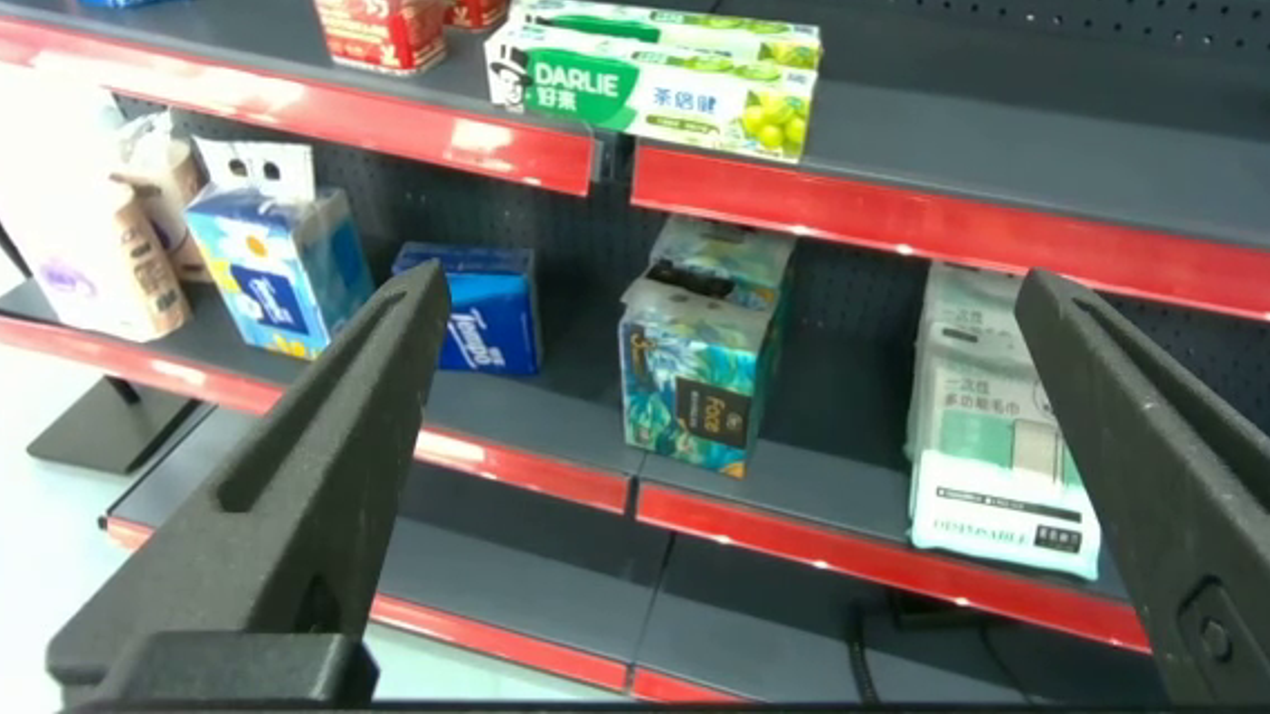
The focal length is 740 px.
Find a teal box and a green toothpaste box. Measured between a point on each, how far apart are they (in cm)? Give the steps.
Teal box: pixel (278, 245), depth: about 75.6 cm
Green toothpaste box: pixel (642, 88), depth: about 48.2 cm
Gap across the image: about 39.9 cm
Depth gap = 75.6 - 48.2 = 27.4 cm
Distance = sqrt(gap across the image^2 + depth gap^2) = sqrt(39.9^2 + 27.4^2) = 48.4 cm
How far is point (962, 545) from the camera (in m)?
0.703
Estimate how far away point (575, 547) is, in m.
1.113
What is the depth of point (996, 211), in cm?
46.2
